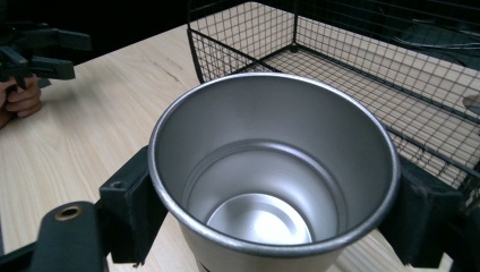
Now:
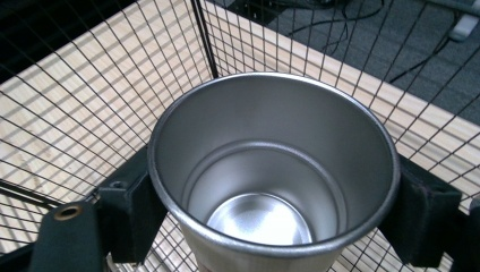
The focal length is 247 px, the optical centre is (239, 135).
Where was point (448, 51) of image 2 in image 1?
hidden
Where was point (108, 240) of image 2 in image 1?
on the gripper
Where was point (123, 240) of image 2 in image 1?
on the gripper
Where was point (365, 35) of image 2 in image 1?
hidden
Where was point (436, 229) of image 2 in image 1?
on the gripper
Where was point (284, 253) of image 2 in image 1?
on the gripper
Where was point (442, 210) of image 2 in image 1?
on the gripper
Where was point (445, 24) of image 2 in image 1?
hidden
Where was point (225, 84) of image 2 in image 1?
on the gripper
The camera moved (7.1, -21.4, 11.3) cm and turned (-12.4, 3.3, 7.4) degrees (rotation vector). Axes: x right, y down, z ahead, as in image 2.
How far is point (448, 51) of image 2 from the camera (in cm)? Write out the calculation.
Match in image 1: hidden, so can't triangulate
Depth by eye ~ 110.0 cm
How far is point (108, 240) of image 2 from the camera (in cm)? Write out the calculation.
Match in image 1: it moves with the camera, so can't triangulate
Depth by eye ~ 6.3 cm
